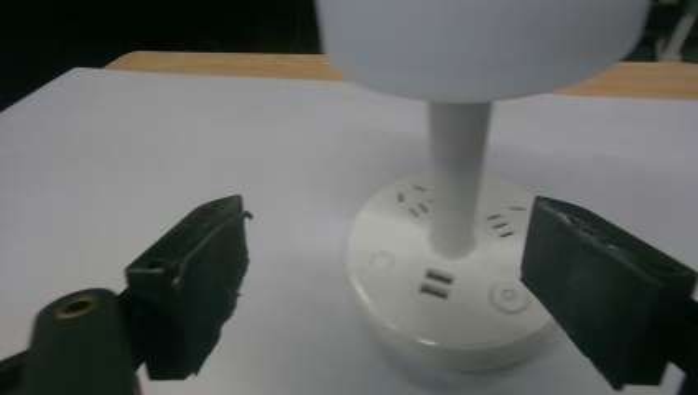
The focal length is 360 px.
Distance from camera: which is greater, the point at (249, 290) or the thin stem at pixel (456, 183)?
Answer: That's the point at (249, 290).
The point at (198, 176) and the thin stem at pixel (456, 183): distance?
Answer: That's roughly 24.4 centimeters.
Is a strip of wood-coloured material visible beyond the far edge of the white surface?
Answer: Yes, a wood-coloured strip is visible there.
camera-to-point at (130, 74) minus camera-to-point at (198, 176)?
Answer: The gap is 18.8 centimeters.
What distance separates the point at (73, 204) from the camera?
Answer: 31.8 centimeters or so.
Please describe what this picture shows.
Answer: The picture shows a white lamp-like device with a round base containing power sockets and two USB-style ports, standing on a white surface with the dark fingers of a gripper in the foreground.
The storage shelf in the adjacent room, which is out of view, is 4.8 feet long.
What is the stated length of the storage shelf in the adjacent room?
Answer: 4.8 feet
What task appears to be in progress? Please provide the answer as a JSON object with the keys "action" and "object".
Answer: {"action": "approaching, possibly to grasp", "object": "white lamp-like device with sockets in its base"}
